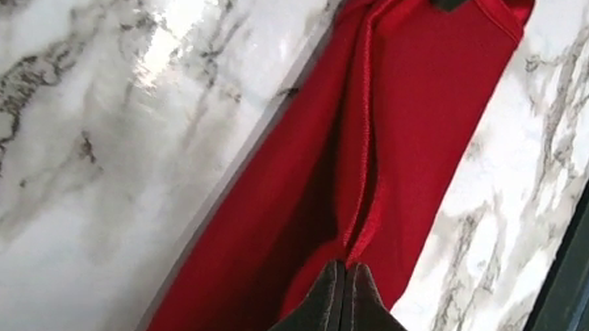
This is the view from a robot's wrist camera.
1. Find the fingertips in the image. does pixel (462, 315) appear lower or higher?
Lower
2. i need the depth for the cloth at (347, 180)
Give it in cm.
17.1 cm
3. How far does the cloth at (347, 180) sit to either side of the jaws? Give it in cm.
Left: 0.1 cm
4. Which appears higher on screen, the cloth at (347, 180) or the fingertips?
The cloth at (347, 180)
